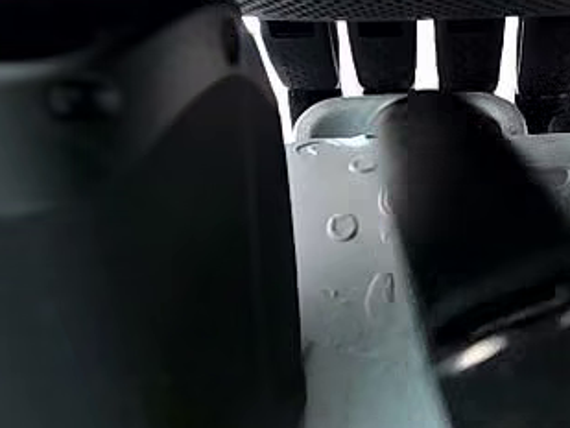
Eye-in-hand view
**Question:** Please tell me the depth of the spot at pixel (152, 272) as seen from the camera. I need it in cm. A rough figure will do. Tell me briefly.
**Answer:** The spot at pixel (152, 272) sits about 5 centimeters away.

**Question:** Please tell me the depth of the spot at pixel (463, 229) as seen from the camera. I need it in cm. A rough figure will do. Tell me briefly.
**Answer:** The spot at pixel (463, 229) sits about 5 centimeters away.

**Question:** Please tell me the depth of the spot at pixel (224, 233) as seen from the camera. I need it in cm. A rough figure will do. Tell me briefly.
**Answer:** The spot at pixel (224, 233) sits about 6 centimeters away.

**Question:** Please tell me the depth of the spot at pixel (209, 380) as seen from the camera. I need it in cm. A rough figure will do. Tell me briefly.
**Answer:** The spot at pixel (209, 380) sits about 6 centimeters away.

